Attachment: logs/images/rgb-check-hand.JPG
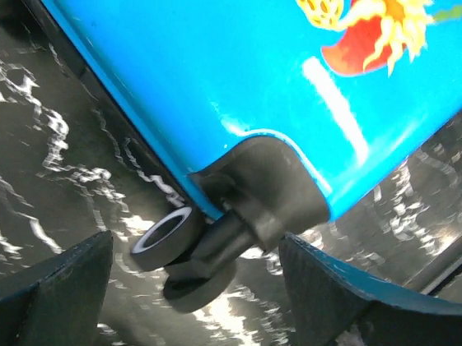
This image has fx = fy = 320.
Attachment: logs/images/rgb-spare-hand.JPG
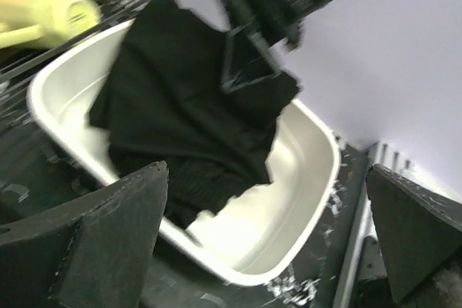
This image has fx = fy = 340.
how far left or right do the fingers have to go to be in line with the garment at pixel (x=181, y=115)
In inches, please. Roughly 4.5 inches left.
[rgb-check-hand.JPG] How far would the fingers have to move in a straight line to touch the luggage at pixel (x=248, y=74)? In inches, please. Looks like 3.4 inches.
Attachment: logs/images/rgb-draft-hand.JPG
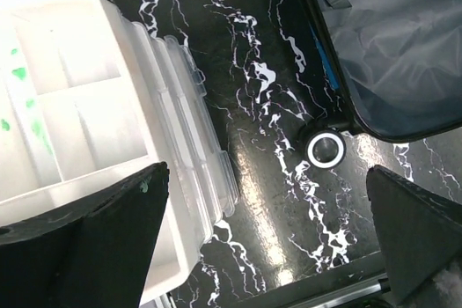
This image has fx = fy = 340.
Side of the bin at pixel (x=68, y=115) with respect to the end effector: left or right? My answer: left.
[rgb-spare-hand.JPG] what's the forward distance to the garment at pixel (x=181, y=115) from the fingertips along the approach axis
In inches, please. Roughly 8.5 inches.
